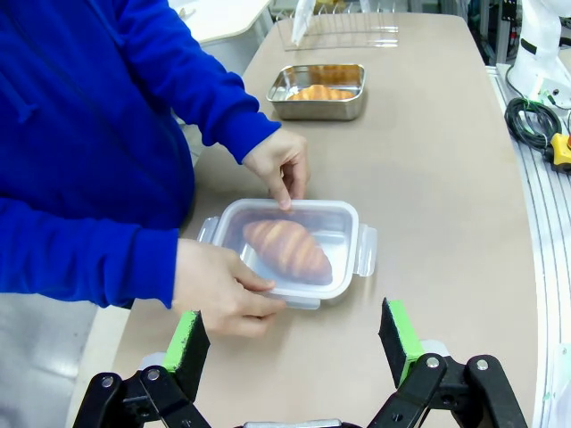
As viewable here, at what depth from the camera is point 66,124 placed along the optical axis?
0.324 m

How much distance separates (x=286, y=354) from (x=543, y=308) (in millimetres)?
452

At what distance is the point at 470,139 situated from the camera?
492mm

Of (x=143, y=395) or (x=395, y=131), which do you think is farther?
(x=395, y=131)

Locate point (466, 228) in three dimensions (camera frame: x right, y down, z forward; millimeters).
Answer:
(256, 14, 412)

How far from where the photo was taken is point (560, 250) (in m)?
0.462

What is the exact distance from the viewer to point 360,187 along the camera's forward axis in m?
0.494

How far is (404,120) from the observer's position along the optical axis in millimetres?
550

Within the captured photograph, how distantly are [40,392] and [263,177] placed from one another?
2.061 m

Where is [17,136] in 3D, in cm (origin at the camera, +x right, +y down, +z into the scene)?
(-31.4, -9.6, 27.5)

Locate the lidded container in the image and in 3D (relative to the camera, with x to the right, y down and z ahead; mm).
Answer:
(290, 248), at (5, 36, 395)

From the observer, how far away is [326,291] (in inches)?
14.13

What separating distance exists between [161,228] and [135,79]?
9.71 inches

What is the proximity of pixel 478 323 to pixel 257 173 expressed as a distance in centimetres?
34.8

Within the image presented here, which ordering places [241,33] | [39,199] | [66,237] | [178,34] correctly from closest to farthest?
[66,237]
[39,199]
[178,34]
[241,33]

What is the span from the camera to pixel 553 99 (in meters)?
0.597

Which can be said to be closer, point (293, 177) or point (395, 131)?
point (293, 177)

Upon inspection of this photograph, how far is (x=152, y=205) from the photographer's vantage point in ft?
1.580
